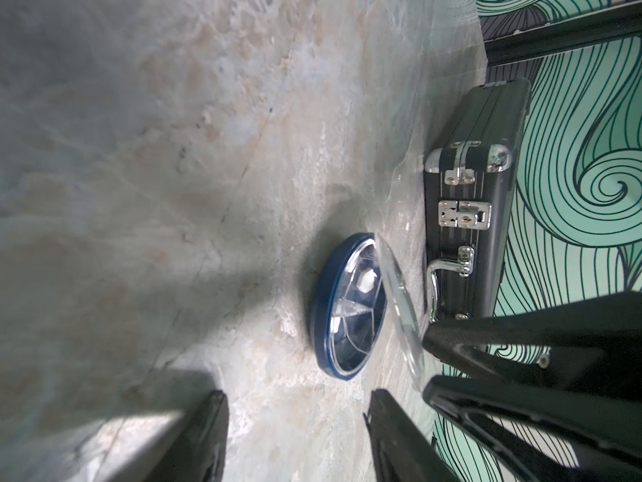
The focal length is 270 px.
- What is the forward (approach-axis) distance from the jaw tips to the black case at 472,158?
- About 6.7 inches.
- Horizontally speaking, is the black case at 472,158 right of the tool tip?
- Yes
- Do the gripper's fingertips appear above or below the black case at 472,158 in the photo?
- Below.
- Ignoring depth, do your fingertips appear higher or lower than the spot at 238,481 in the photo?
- Higher.
